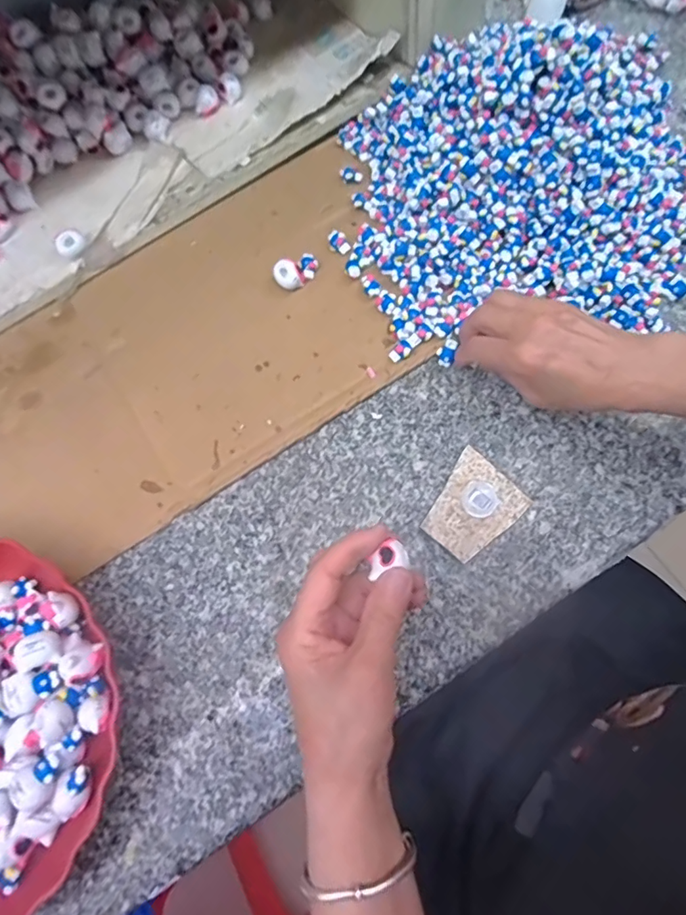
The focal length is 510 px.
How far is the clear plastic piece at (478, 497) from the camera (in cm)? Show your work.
Opposite edges: (460, 502), (500, 502)
Actual size ~ 3.0 cm
Size in the image = 500 - 460 = 40 px
Distance = focal length * actual size / size in the image = 510 * 3.0 / 40 = 38.2 cm
